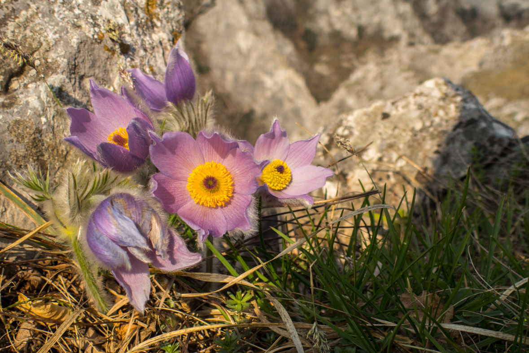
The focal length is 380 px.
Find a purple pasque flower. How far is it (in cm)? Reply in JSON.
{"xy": [135, 243], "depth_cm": 18.3}
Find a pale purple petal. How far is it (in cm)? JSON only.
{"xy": [179, 77], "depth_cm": 24.2}
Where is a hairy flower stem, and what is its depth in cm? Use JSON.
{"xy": [87, 272], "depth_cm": 21.5}
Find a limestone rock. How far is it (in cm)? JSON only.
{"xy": [413, 140], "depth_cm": 40.4}
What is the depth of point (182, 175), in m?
0.223
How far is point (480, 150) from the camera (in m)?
0.397
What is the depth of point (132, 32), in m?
0.307
